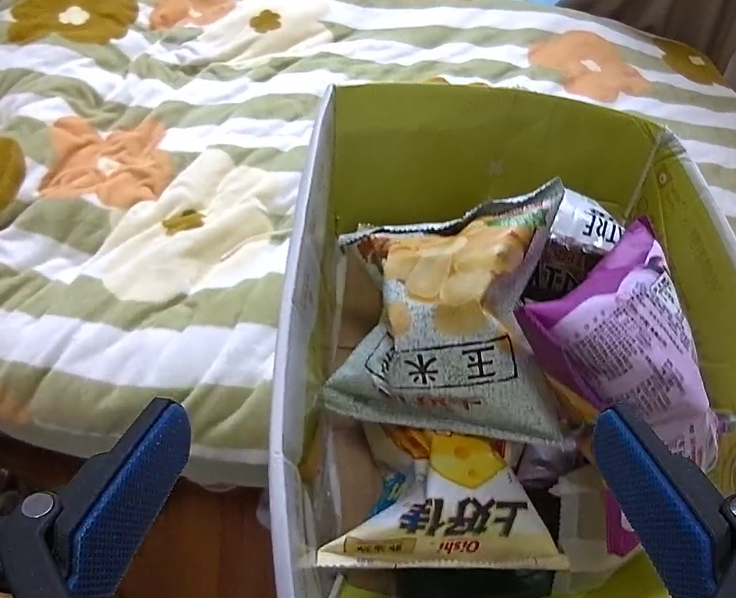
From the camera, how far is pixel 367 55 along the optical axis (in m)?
0.855

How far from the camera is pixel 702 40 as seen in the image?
3.250 ft

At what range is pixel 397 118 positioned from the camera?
11.49 inches

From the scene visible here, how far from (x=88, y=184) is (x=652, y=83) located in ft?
3.748

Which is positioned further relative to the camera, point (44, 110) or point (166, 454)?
point (44, 110)

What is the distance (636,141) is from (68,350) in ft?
1.996

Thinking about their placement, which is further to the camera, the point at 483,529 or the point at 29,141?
the point at 29,141

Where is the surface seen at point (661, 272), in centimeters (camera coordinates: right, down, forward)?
(13.3, -1.1, 18.8)

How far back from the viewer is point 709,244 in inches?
9.43

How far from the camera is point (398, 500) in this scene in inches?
8.11

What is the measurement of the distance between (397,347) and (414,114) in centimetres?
17.0

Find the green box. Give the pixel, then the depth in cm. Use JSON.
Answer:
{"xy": [691, 228], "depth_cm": 25.8}

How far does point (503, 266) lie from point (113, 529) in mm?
168

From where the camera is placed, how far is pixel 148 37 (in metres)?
0.818

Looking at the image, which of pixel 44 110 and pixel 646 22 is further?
pixel 646 22

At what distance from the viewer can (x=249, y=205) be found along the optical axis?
630 mm

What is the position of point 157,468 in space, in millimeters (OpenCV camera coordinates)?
(-44, 36, 90)

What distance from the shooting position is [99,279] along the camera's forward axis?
0.552 metres
